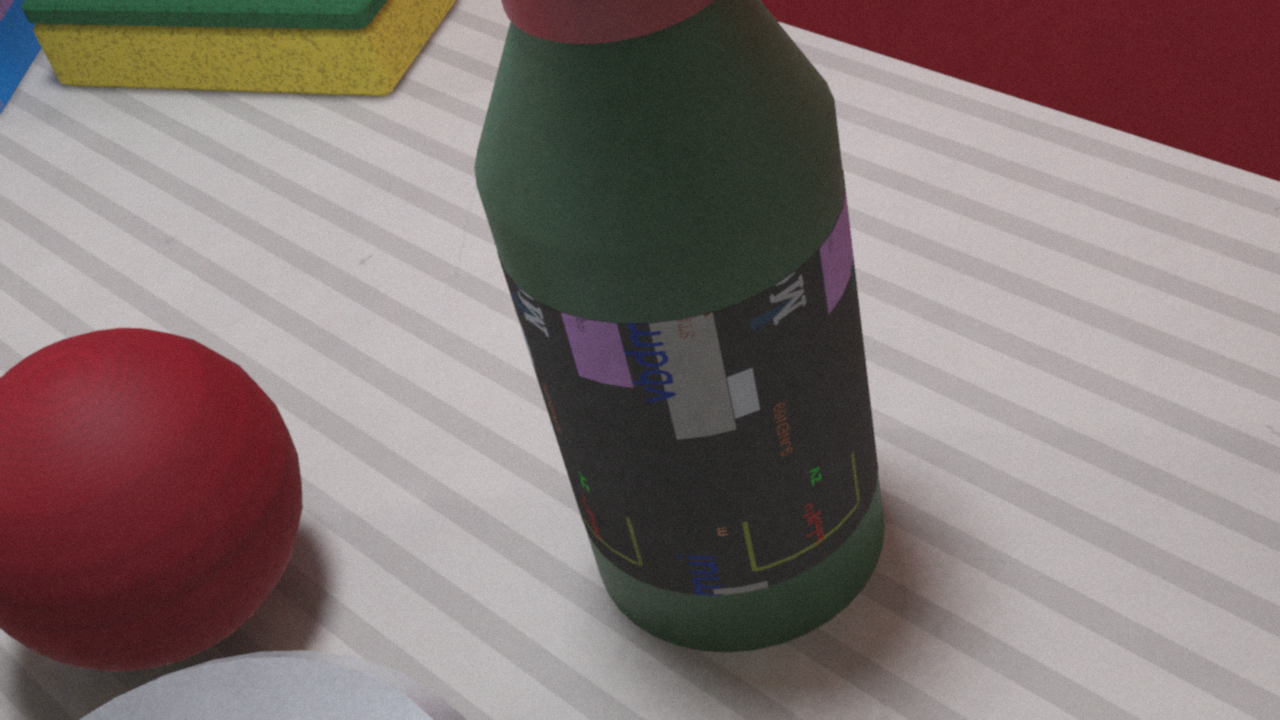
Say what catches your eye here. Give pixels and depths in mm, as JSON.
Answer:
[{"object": "ball", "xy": [139, 499], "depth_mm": 234}]

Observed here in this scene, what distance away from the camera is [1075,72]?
1.669 ft

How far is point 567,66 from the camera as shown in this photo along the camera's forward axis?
18.9cm

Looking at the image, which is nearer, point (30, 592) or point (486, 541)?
point (30, 592)

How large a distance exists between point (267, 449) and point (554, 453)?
0.193 ft

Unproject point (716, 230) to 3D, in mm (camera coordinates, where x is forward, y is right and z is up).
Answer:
(193, 9, 16)

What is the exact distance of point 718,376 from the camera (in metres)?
0.209

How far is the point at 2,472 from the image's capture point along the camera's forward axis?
0.235 metres

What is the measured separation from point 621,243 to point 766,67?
0.029 m

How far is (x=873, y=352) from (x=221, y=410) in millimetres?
120

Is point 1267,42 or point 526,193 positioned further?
point 1267,42

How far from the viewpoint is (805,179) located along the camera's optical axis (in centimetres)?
19.8

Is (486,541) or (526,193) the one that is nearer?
(526,193)

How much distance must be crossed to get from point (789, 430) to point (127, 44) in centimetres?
25.7

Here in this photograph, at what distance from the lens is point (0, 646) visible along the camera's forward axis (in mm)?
280

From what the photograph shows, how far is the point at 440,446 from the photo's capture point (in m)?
0.297

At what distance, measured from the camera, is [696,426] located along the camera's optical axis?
0.215 meters

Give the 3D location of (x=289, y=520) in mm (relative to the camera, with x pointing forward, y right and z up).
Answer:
(256, -58, -26)
